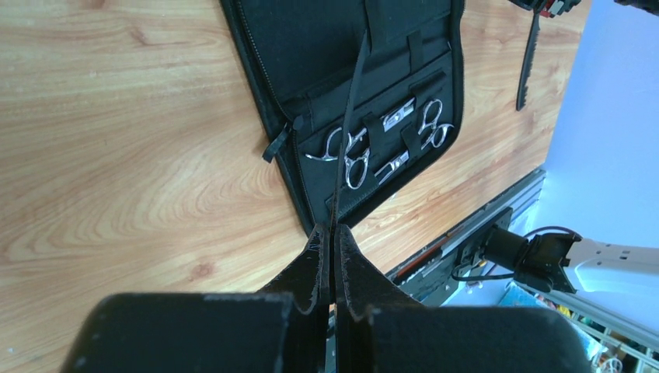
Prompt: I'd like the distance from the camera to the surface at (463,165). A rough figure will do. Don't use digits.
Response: Forty-five centimetres

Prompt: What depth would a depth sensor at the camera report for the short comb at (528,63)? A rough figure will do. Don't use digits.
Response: Forty-nine centimetres

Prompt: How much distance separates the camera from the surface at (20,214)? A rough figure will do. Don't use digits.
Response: Fifteen centimetres

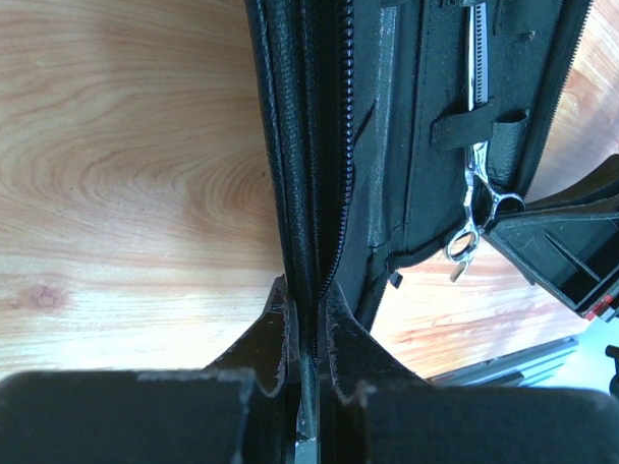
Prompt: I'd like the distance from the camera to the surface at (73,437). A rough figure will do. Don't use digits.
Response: Three centimetres

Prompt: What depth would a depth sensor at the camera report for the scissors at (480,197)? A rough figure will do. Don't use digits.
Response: Twenty-four centimetres

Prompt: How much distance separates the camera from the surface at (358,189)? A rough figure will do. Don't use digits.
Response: Eighteen centimetres

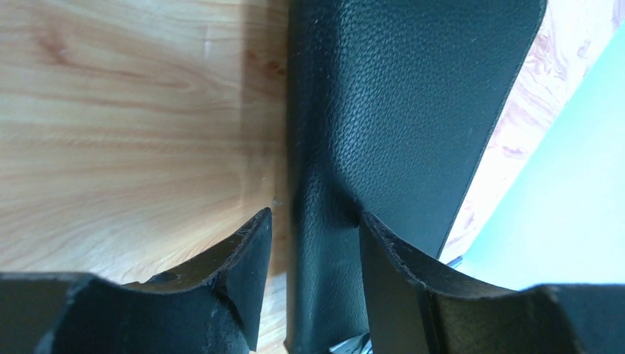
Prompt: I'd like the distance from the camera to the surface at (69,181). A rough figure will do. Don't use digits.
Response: Ten centimetres

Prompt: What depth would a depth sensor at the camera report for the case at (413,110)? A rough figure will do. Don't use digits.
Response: Fourteen centimetres

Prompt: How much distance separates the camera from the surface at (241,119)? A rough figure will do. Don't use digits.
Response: Thirteen centimetres

